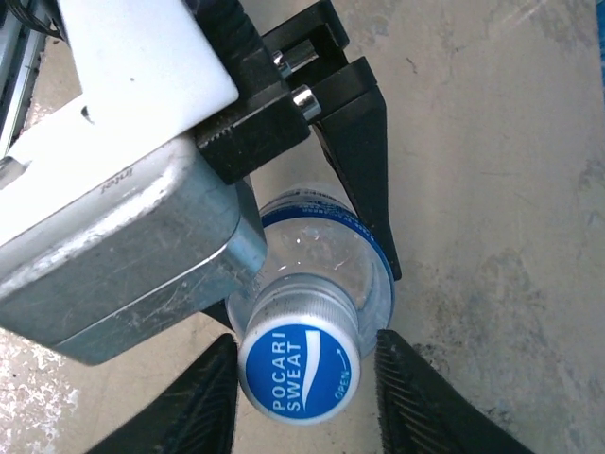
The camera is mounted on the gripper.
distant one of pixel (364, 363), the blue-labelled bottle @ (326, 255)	Pixel (364, 363)
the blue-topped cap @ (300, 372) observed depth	84 millimeters
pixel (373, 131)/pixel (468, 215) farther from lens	Pixel (468, 215)
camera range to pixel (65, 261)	49 millimeters
